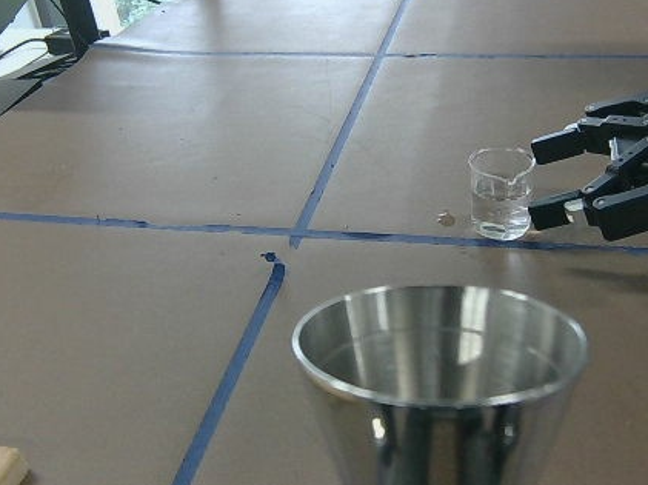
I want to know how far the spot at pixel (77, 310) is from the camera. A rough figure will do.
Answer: 0.52 meters from the camera.
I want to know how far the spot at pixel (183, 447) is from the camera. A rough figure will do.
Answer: 0.41 meters from the camera.
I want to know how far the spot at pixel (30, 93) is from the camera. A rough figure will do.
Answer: 0.97 meters from the camera.
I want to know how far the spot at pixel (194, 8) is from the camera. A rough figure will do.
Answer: 1.13 meters from the camera.
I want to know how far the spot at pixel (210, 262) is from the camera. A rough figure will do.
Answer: 0.56 meters from the camera.
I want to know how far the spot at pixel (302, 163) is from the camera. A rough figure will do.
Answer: 0.68 meters from the camera.
